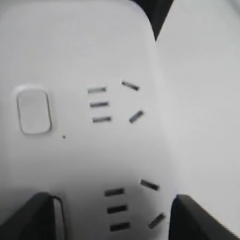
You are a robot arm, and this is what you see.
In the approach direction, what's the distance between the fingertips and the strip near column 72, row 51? 43 millimetres.
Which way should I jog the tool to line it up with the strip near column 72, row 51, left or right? I'm going with left.
